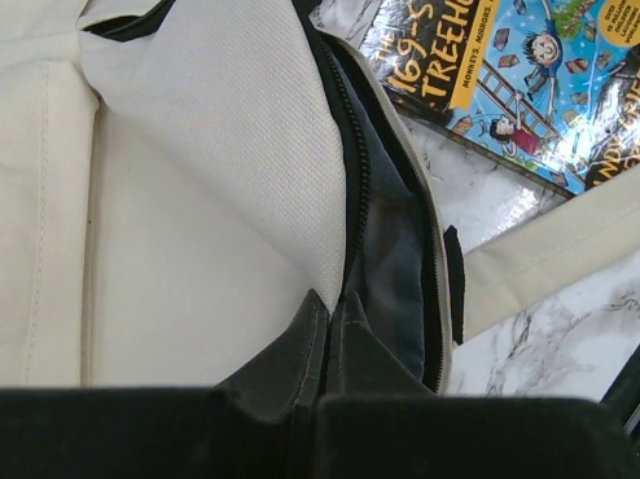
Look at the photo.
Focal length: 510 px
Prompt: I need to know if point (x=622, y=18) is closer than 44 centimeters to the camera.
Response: yes

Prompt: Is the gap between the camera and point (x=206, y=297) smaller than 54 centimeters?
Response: yes

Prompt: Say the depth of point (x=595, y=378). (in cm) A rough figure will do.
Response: 31 centimeters

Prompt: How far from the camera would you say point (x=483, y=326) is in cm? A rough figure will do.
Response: 31 centimeters

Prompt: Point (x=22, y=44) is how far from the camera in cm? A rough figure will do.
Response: 27 centimeters

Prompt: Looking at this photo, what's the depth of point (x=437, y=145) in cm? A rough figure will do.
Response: 32 centimeters

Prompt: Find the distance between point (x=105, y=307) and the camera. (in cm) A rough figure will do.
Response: 27 centimeters

